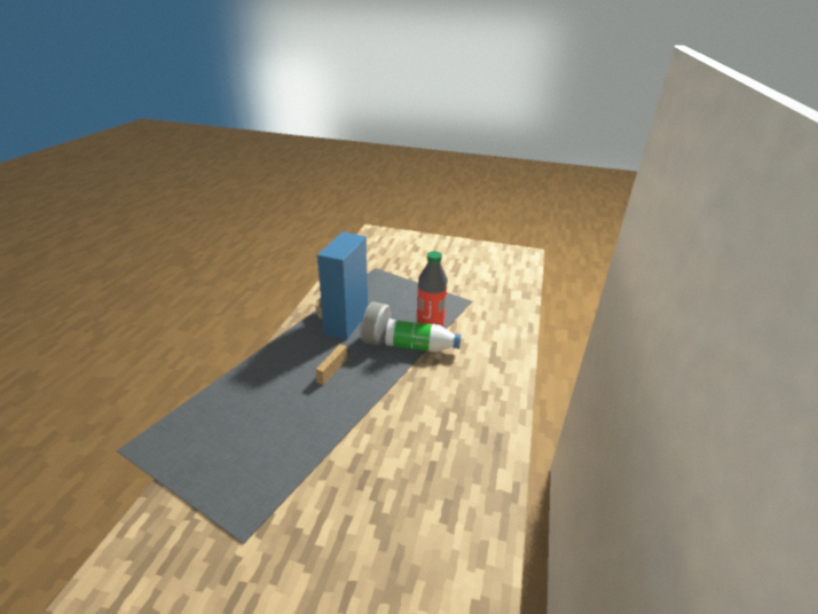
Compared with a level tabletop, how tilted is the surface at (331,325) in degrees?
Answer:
90
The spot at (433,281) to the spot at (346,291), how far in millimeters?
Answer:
171
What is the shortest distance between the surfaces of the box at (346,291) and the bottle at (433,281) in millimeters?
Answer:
117
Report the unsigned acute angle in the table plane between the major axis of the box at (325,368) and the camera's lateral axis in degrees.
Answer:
65
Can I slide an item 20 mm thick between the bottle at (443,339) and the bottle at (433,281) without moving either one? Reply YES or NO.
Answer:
NO
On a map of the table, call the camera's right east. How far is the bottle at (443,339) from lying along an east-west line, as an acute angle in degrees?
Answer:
10
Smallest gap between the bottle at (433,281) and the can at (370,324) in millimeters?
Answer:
55
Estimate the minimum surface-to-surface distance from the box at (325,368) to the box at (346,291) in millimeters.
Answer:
55
